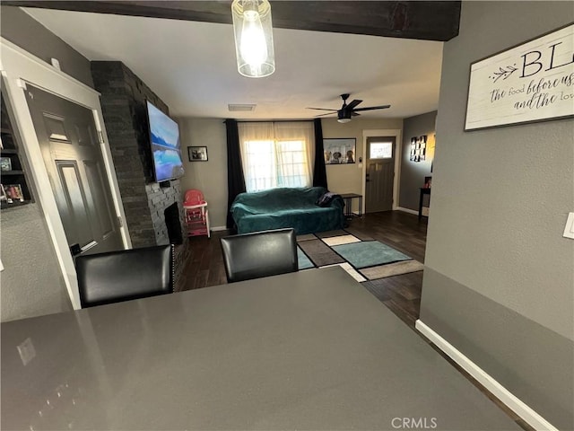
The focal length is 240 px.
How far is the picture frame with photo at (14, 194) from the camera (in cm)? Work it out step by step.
Edges: (3, 193), (23, 193)
Real size ≈ 9.9 cm
Size in pixels = 23 − 3 = 20 px
Depth = focal length × real size / size in pixels = 240 × 9.9 / 20 = 118.8 cm
